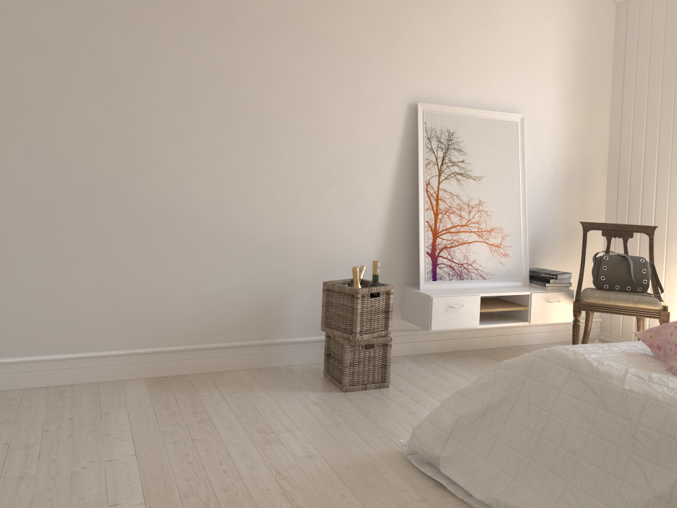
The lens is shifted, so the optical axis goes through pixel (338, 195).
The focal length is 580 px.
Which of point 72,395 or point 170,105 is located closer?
point 72,395

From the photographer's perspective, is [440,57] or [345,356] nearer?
[345,356]

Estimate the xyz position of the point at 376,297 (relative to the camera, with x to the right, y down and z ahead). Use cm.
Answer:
(20, 55, 312)

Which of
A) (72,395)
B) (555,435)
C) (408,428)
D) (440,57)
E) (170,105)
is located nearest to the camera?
(555,435)

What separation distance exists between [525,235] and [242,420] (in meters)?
2.28

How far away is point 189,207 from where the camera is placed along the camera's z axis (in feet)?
10.3

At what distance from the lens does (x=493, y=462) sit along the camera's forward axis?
2.02 meters

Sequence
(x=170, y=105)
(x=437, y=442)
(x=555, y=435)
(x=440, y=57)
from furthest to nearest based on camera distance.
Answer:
(x=440, y=57) > (x=170, y=105) > (x=437, y=442) > (x=555, y=435)

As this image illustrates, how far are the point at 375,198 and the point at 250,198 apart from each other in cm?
79

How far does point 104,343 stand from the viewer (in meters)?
3.00

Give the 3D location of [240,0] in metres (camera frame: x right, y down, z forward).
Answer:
(-0.54, -1.07, 3.23)

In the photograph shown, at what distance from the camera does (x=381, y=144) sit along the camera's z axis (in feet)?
11.8

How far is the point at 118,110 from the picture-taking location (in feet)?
9.81

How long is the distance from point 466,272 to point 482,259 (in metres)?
0.15

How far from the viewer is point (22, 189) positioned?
9.29 ft

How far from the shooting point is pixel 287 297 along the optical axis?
339cm

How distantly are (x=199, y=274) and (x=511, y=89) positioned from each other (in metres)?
2.40

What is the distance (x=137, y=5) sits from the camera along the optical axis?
3.01 meters

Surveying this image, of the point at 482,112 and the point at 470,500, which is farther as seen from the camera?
the point at 482,112

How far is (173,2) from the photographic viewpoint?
3.08 meters

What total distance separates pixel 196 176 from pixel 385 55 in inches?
54.3

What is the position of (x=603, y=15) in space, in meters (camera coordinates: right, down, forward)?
(1.96, -1.33, 4.31)

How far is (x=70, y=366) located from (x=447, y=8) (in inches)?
119
